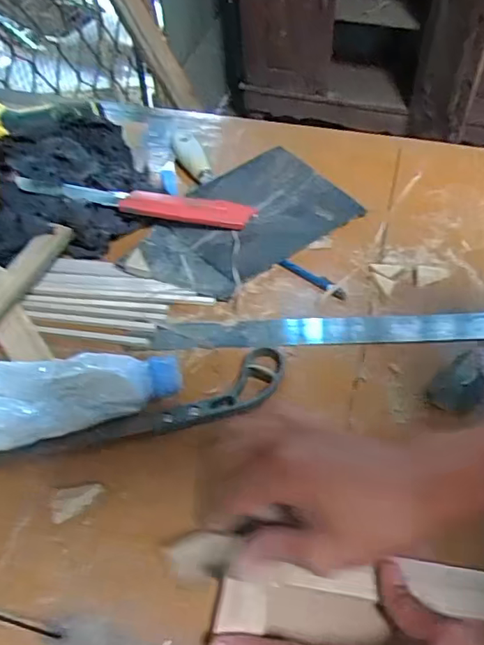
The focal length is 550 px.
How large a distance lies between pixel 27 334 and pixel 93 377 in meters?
0.100

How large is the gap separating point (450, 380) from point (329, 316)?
115mm

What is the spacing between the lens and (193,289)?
507mm

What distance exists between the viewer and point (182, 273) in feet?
1.706

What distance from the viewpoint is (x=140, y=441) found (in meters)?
0.406

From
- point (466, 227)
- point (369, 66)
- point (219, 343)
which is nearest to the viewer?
point (219, 343)

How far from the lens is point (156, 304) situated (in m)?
0.494

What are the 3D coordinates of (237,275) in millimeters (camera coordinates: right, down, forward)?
(-4, -45, 517)

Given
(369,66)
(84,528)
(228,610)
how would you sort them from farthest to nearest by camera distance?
(369,66), (84,528), (228,610)

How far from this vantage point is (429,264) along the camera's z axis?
20.75 inches

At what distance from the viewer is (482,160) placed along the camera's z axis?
644mm

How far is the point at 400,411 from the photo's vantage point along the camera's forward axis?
42.5 centimetres

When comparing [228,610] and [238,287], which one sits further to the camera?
[238,287]

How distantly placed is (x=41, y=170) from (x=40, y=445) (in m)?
0.274

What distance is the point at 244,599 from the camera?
13.03 inches

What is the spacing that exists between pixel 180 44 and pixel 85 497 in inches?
68.13

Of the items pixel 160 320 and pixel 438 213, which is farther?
pixel 438 213

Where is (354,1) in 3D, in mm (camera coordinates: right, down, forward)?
(367, -1047, 1764)

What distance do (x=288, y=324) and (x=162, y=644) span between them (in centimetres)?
25.4

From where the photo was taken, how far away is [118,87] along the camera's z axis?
60.81 inches

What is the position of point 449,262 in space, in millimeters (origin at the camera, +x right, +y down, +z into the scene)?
(203, -59, 533)

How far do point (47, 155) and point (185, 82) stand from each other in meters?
0.377

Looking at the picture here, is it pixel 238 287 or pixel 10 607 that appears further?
pixel 238 287
